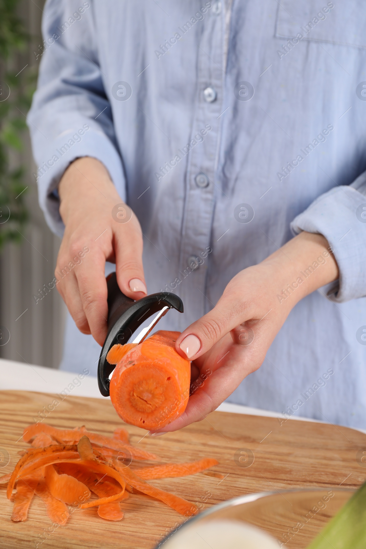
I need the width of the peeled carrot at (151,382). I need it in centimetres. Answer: about 4.8 cm
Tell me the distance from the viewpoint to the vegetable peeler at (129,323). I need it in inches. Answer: about 17.7 in
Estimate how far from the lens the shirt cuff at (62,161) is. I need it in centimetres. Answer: about 58.5 cm
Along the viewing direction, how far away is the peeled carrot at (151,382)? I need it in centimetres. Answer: about 43.6 cm
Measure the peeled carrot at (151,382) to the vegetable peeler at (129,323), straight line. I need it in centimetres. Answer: about 4.1 cm
